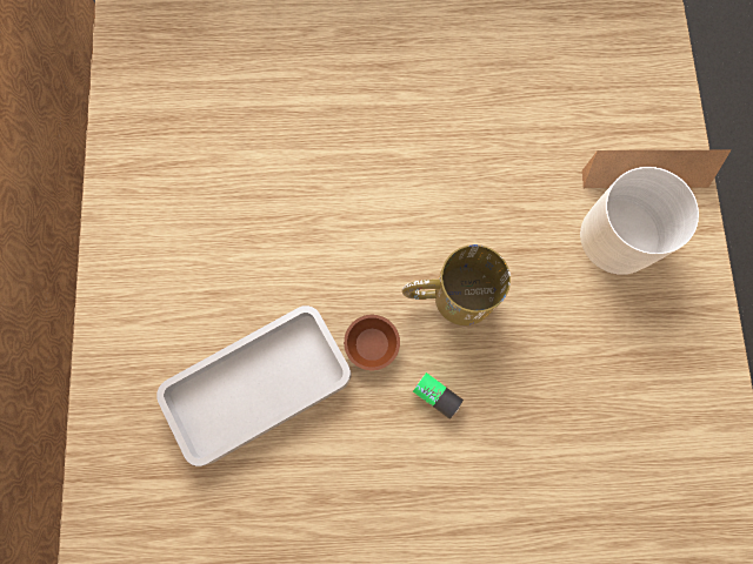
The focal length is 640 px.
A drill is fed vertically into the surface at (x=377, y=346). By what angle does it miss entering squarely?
About 0°
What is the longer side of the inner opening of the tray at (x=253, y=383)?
About 18.0 centimeters
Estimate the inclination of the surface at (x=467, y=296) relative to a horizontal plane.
About 0°
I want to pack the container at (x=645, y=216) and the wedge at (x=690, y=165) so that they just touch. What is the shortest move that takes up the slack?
About 1.6 centimeters
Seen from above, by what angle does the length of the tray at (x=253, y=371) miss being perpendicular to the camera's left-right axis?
About 61°
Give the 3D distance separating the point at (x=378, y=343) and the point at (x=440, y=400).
About 9.5 centimeters
